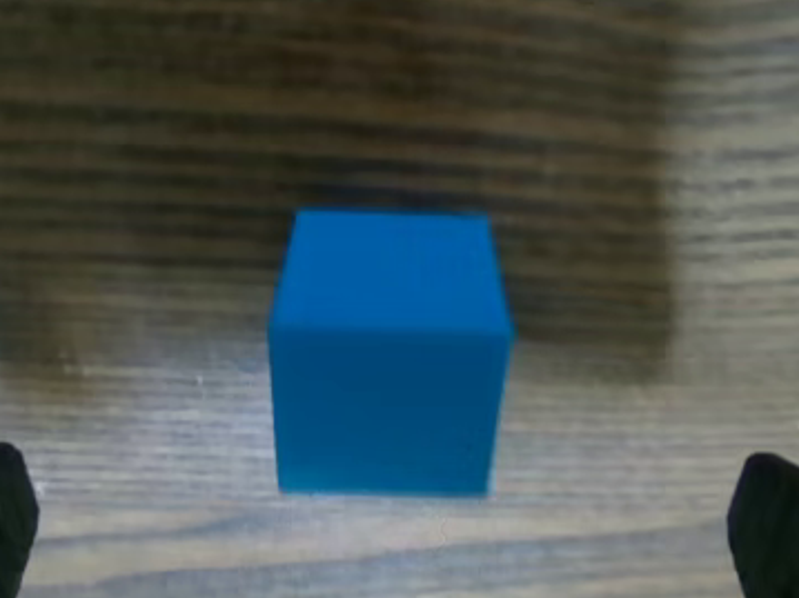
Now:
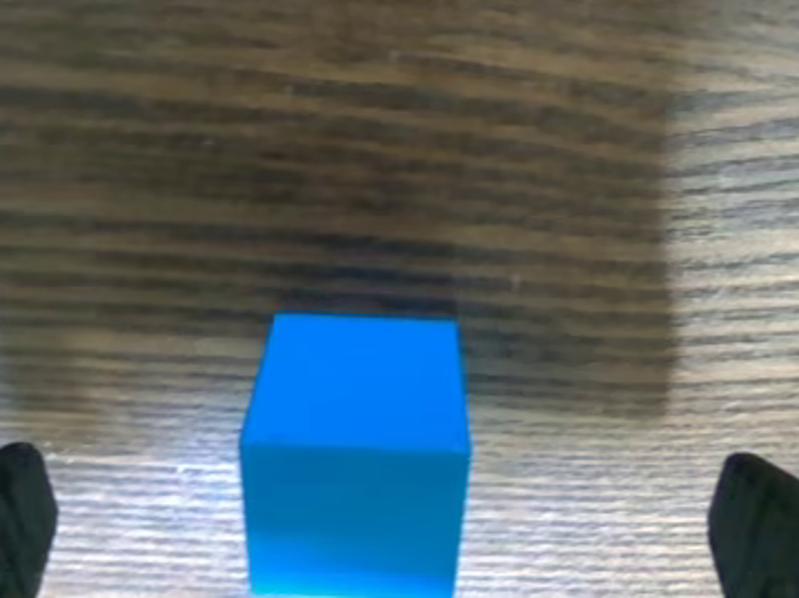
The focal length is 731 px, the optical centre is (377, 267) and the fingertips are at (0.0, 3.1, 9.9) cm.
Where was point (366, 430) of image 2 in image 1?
[400, 314]
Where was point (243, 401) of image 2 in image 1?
[265, 305]
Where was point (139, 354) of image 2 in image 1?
[158, 257]
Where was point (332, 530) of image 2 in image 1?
[366, 420]
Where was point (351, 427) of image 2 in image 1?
[385, 312]
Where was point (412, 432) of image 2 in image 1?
[448, 318]
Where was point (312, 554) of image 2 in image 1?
[345, 448]
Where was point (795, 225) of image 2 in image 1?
out of view
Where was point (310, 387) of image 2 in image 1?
[340, 277]
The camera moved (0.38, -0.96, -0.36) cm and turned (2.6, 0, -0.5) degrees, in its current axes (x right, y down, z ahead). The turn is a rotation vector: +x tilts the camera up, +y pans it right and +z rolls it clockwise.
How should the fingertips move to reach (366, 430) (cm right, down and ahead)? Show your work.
Same point in image 1: (400, 314)
Lens distortion: small
With the camera's turn undone = (400, 314) rotated by (-2.6, 0, 0.5) degrees = (400, 348)
Shift in y = 348 - 430 = -82 px
Pixels from centre = 348 - 267 = 81 px
Depth = (focal length × move down - pixels from centre × move ahead) / shift = (731 × (-0.96) - 81 × (-0.36)) / (-82) = (-701.76 - (-29.16)) / (-82) = -672.6 / (-82) = 8.2 cm
Right of the camera = (x - centre x) × depth / focal length = (366 - 377) × 8.2 / 731 = -0.1 cm
Down from the camera = (y - centre y) × depth / focal length = (430 - 267) × 8.2 / 731 = 1.8 cm
From the fingertips = (right, down, depth) - fingertips = (-0.1, 1.8, 8.2) - (0.0, 3.1, 9.9) = (-0.1, -1.3, -1.7) cm
If I closed now, would that point be between the fingertips? no
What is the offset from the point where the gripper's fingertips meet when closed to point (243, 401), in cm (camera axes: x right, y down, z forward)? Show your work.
Same point in image 1: (265, 305)
Lens distortion: small
With the camera's turn undone = (265, 305) rotated by (-2.6, 0, 0.5) degrees = (264, 337)
Shift in y = 337 - 401 = -64 px
Pixels from centre = 337 - 267 = 70 px
Depth = (focal length × move down - pixels from centre × move ahead) / shift = (731 × (-0.96) - 70 × (-0.36)) / (-64) = (-701.76 - (-25.2)) / (-64) = -676.56 / (-64) = 10.6 cm
Right of the camera = (x - centre x) × depth / focal length = (243 - 377) × 10.6 / 731 = -1.9 cm
Down from the camera = (y - centre y) × depth / focal length = (401 - 267) × 10.6 / 731 = 1.9 cm
From the fingertips = (right, down, depth) - fingertips = (-1.9, 1.9, 10.6) - (0.0, 3.1, 9.9) = (-1.9, -1.2, 0.7) cm
If I closed now, would that point be between the fingertips? maybe
